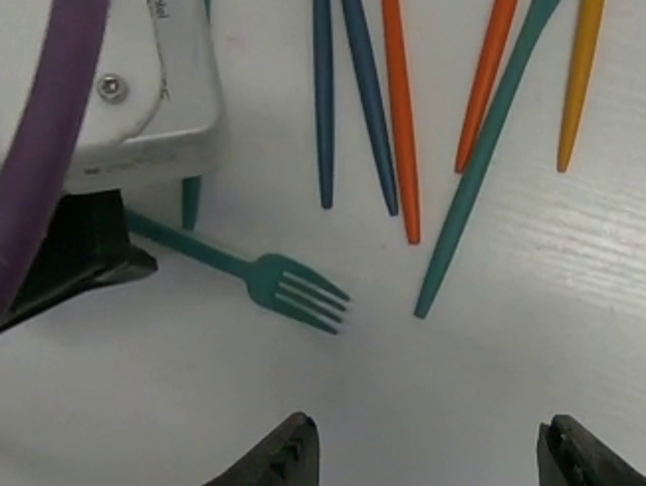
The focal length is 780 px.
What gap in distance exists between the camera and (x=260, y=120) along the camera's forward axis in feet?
1.096

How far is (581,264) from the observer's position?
294 millimetres

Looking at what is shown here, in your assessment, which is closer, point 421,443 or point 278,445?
point 278,445

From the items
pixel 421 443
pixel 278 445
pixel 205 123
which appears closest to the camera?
pixel 278 445

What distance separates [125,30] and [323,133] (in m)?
0.168

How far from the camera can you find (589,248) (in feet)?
0.964

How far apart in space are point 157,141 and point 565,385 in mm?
196

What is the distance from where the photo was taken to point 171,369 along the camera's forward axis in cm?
34.0

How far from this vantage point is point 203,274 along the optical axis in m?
0.338

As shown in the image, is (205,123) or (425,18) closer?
(205,123)

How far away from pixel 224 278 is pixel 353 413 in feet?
0.255

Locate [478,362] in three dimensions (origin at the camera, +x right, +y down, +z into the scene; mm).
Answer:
(62, 47, 304)

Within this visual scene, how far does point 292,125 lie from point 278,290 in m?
0.068

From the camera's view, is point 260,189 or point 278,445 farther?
point 260,189

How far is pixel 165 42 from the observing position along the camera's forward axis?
0.163 m

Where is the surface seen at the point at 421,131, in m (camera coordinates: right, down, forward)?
(0.040, -0.044, 0.315)

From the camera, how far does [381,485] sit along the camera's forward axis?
0.312m

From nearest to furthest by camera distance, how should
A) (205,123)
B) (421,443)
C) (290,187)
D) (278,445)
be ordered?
1. (278,445)
2. (205,123)
3. (421,443)
4. (290,187)

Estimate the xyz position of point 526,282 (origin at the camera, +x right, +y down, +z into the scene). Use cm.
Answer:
(8.0, 1.5, 30.0)

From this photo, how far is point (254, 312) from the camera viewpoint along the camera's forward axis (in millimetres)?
330

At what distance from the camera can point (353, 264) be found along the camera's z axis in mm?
320

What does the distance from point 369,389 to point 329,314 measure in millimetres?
35

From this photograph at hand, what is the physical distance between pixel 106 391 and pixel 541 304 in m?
0.189
